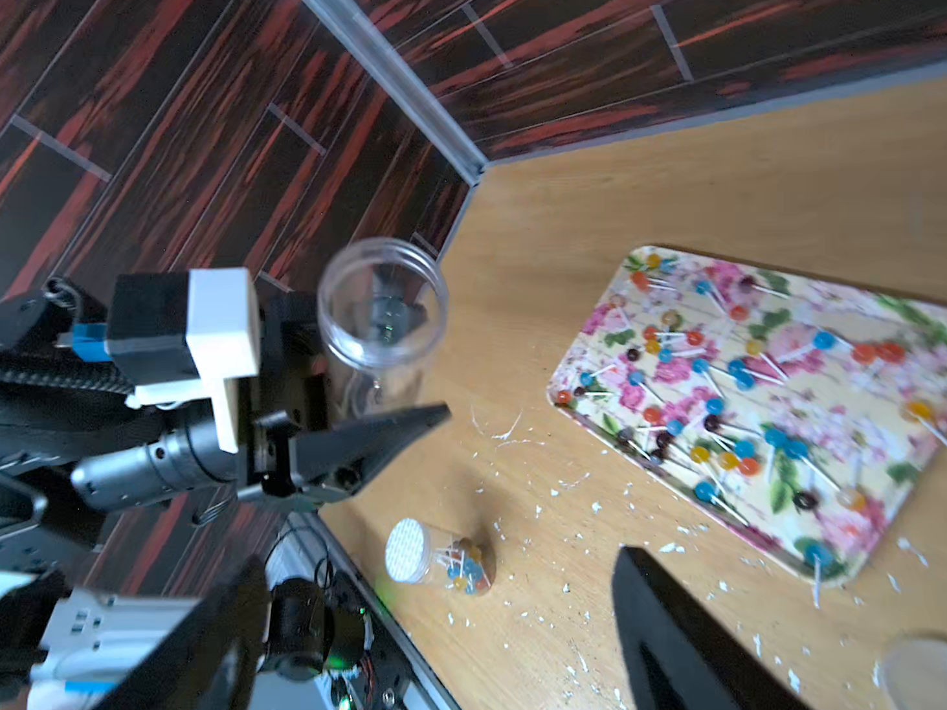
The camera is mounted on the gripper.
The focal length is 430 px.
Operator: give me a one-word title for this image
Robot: Lollipops
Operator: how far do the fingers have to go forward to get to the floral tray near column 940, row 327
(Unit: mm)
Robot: Around 228 mm
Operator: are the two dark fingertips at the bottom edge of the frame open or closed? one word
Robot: Open
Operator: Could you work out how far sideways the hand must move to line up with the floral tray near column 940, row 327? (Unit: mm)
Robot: 373 mm right
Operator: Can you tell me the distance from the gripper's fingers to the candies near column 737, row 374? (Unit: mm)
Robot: Around 409 mm
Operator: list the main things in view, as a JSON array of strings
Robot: ["robot arm", "clear container", "jar with lollipops inside", "patterned tray", "lollipops", "wooden table", "dark wood-look panels"]
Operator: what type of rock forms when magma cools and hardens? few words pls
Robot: Igneous rock
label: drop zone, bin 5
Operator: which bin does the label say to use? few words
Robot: Bin 5
